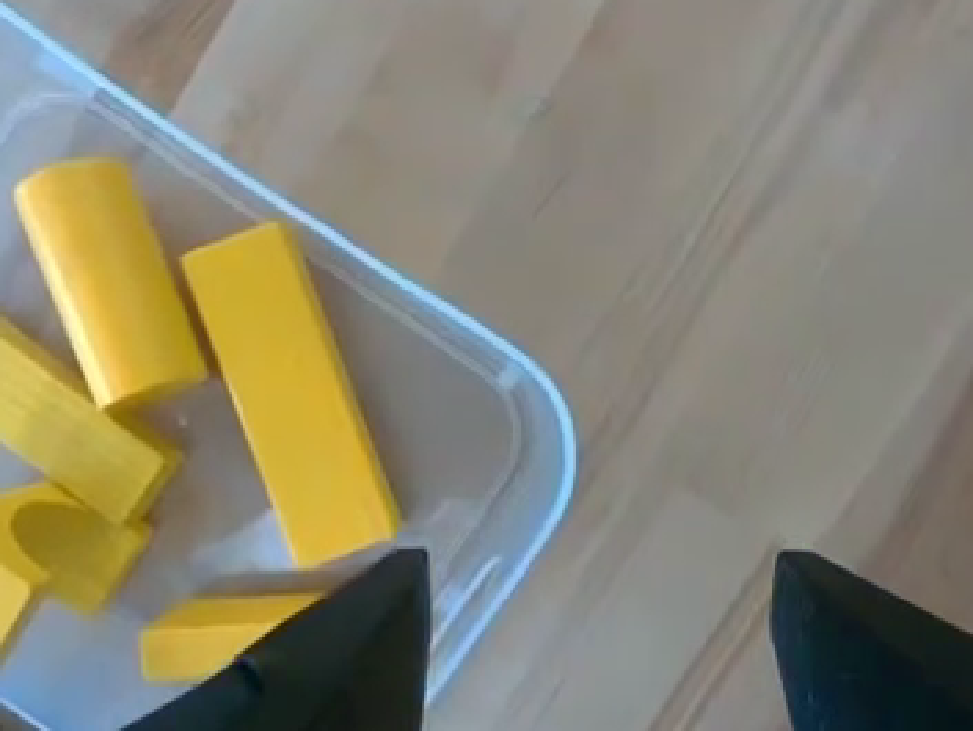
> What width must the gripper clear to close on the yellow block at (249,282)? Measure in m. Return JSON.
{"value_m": 0.030}
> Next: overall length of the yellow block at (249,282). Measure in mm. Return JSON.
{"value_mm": 89}
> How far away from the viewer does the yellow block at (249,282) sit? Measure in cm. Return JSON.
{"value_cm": 23.7}
